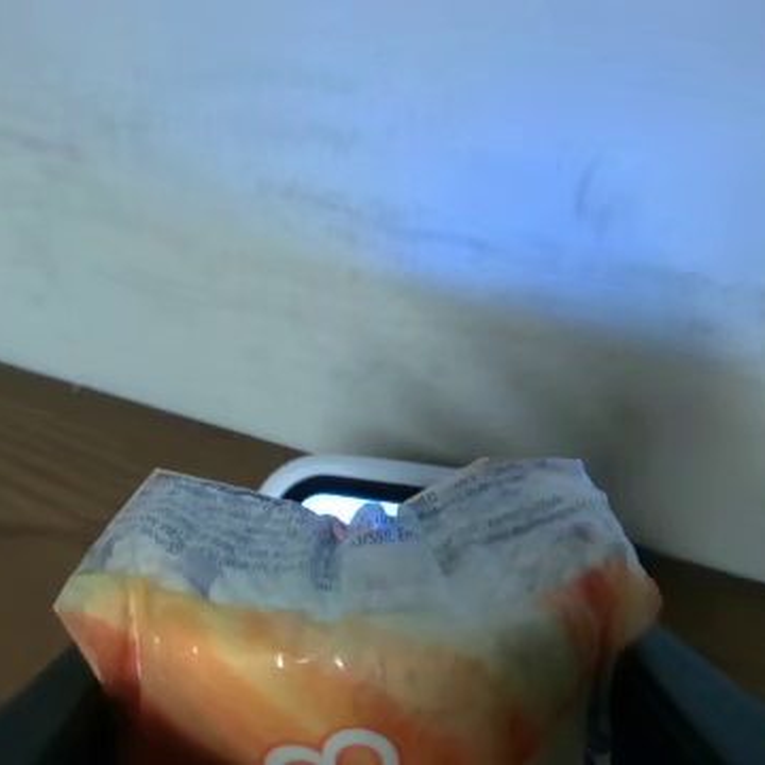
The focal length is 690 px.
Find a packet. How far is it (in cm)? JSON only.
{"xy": [298, 638], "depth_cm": 6.3}
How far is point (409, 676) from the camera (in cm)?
6.2
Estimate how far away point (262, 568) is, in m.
0.07
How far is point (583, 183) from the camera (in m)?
0.18
